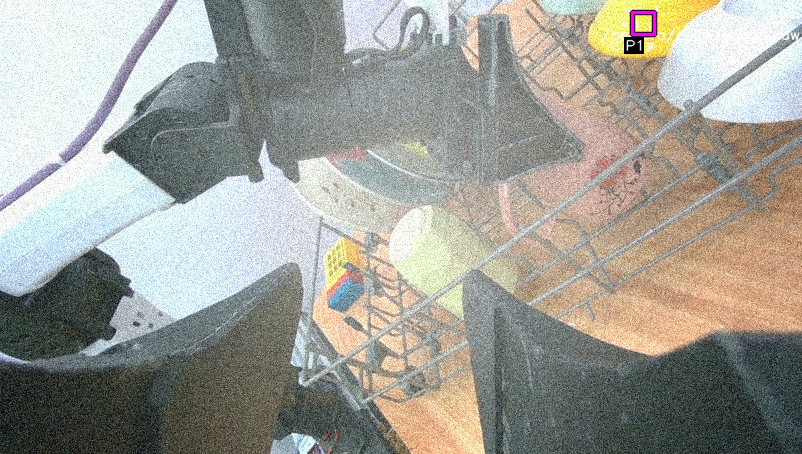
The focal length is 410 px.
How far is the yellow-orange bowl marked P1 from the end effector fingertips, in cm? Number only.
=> 35.0
